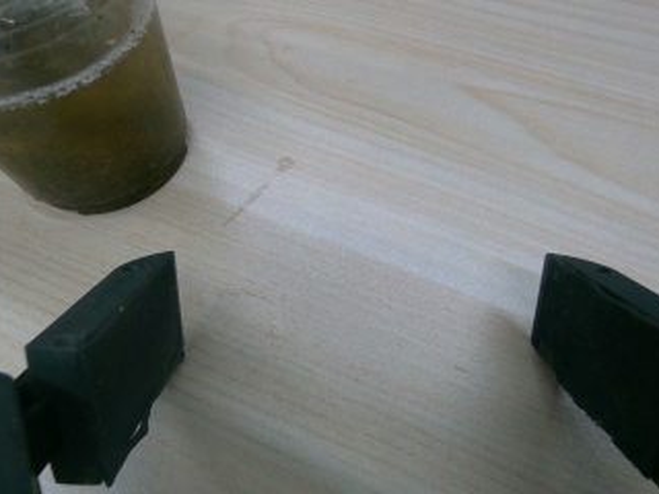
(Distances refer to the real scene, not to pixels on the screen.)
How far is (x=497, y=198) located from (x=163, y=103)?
0.294 ft

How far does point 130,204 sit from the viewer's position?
0.118m

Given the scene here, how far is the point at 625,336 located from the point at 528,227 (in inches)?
2.10

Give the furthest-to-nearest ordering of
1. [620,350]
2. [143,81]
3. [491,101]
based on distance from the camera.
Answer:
1. [491,101]
2. [143,81]
3. [620,350]

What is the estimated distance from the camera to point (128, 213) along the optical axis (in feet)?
0.385

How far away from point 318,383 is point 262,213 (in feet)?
0.153

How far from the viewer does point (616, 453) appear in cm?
9.2

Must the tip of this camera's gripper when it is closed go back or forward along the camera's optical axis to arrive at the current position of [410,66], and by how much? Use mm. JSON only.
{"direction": "forward", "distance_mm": 35}

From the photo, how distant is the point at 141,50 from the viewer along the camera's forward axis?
93mm

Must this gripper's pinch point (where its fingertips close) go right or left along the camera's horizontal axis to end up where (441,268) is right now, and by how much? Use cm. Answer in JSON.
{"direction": "right", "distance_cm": 2.2}

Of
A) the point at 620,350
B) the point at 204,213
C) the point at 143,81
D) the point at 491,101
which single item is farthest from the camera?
the point at 491,101

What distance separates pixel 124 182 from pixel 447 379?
0.296ft

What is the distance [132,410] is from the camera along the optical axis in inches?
2.66

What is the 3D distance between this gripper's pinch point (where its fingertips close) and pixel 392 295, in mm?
12

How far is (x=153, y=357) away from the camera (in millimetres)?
73

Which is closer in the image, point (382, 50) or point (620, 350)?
point (620, 350)

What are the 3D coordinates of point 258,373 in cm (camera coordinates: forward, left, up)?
(9.8, 1.6, -2.8)

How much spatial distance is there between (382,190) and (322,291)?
34 mm

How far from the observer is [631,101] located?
142mm

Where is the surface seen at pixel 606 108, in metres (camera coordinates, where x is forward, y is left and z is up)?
(0.140, -0.086, 0.043)

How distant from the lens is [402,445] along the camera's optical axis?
0.300 feet

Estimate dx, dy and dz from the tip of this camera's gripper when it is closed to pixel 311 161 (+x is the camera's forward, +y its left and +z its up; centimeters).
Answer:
(1.5, 1.1, 3.1)

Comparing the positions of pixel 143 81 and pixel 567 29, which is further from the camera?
pixel 567 29

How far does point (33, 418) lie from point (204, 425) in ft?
0.139

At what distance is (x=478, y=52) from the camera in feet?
0.497

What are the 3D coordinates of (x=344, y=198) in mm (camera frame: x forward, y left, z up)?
(121, -4, 13)

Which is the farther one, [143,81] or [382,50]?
[382,50]
